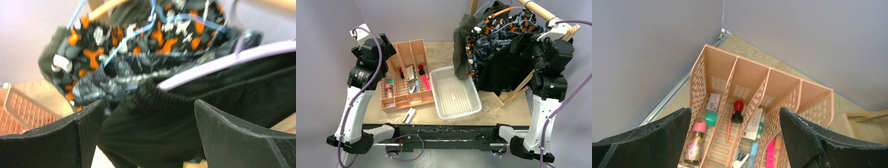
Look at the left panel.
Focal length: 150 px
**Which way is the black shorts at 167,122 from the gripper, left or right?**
right

